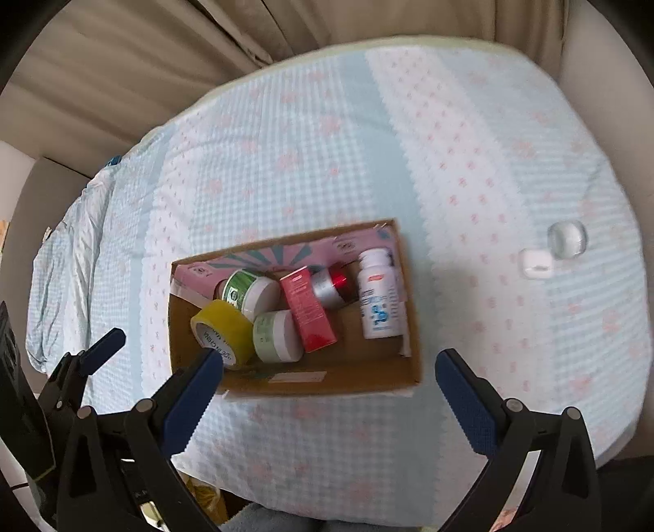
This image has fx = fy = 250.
Guess how far the pale green jar at (276, 335) is from the lens.
a: 0.201 m b: 0.290 m
Answer:
b: 0.290 m
depth of the open cardboard box at (413, 360)
a: 0.386 m b: 0.220 m
Answer:
b: 0.220 m
please estimate depth for the small white case at (536, 264)
a: 0.123 m b: 0.256 m
Answer:
b: 0.256 m
I need the actual distance from the spot at pixel (204, 438) to the red carton at (309, 313), not the on-screen one.
a: 0.110 m b: 0.189 m c: 0.327 m
Answer:
c: 0.327 m
Camera-to-spot at pixel (375, 451) range?
a: 0.135 m b: 0.281 m
Answer:
b: 0.281 m
